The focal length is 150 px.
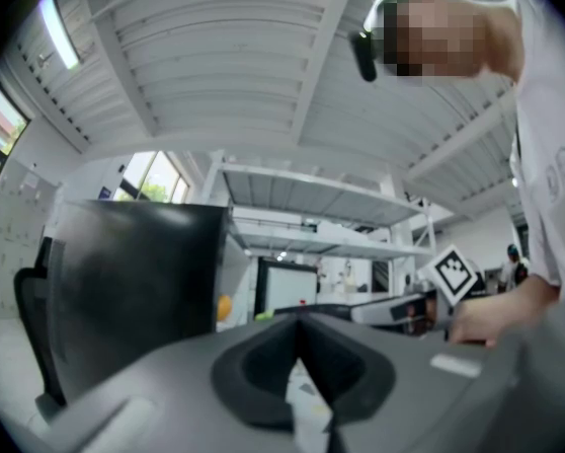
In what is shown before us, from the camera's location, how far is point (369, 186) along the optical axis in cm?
358.5

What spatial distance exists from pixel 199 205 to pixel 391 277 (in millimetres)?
2067

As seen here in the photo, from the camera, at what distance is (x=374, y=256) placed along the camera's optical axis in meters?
1.37

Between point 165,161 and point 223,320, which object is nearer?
point 223,320

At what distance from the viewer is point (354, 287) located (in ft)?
11.67

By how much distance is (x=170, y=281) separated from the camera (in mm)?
136

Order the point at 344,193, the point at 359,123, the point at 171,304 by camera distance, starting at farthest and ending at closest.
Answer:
the point at 359,123
the point at 344,193
the point at 171,304

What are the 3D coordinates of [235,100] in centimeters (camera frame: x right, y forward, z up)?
(-53.4, 141.0, 137.8)

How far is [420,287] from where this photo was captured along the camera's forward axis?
156mm

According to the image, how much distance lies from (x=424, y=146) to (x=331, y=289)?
3.90 meters

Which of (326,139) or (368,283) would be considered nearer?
(326,139)

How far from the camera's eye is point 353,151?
6.193 ft

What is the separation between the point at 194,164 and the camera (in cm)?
493.5

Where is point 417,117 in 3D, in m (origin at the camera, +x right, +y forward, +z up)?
(1.485, 1.154, 1.292)

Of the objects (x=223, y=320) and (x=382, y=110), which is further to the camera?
(x=382, y=110)

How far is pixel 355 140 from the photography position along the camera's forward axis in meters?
1.73

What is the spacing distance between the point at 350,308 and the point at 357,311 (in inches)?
0.53

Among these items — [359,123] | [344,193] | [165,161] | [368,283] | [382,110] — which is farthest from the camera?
[165,161]

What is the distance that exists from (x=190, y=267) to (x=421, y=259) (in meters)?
5.66

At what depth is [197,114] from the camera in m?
1.54

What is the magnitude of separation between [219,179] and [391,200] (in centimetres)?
505.8

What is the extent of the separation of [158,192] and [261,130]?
444.9 centimetres

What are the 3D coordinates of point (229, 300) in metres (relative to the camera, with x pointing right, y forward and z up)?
(-0.121, 0.311, -0.163)
